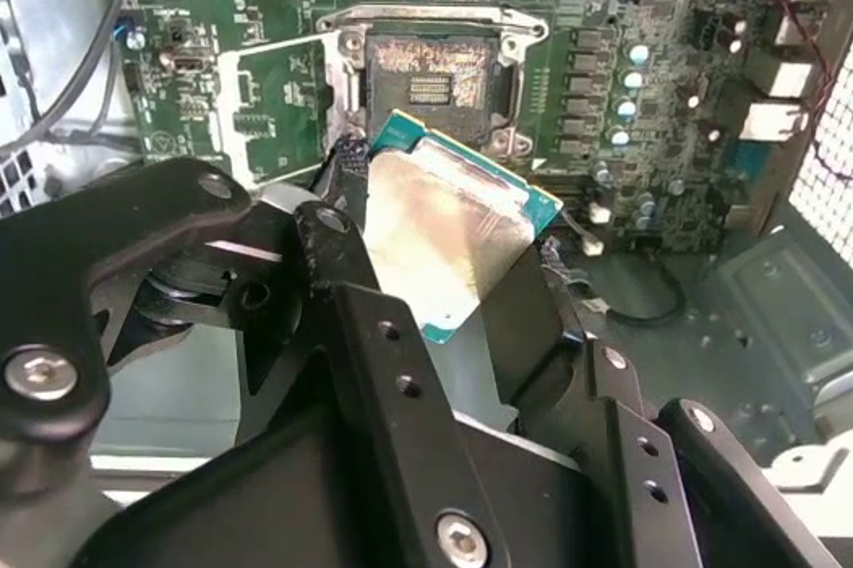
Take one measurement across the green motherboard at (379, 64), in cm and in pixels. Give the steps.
True size ≈ 28.3 cm
Endpoints: (125, 64), (743, 64)
Size in the image = 743 - 125 = 618 px
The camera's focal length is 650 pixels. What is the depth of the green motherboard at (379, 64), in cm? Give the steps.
Distance = focal length * true size / size in the image = 650 * 28.3 / 618 = 29.8 cm
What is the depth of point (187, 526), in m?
0.06
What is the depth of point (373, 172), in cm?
13.9
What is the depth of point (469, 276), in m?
0.15
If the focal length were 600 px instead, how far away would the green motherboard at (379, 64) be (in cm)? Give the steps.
Distance = focal length * true size / size in the image = 600 * 28.3 / 618 = 27.5 cm
